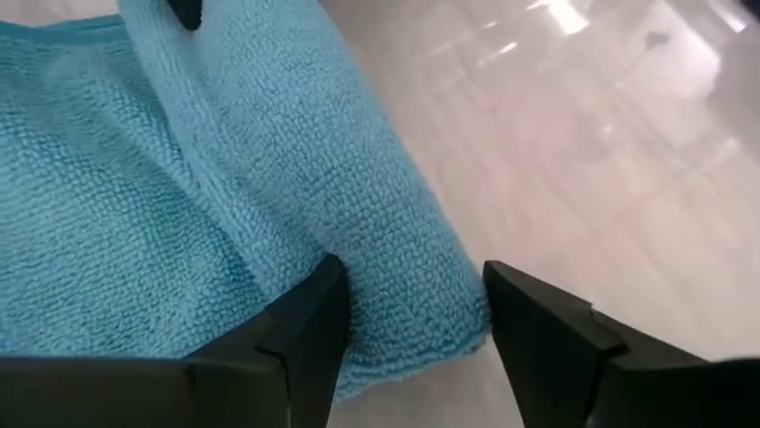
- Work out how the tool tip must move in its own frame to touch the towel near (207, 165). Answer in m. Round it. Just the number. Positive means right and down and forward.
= (-0.06, -0.03, 0.02)
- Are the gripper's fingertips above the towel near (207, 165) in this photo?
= no
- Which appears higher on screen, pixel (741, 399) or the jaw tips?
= the jaw tips
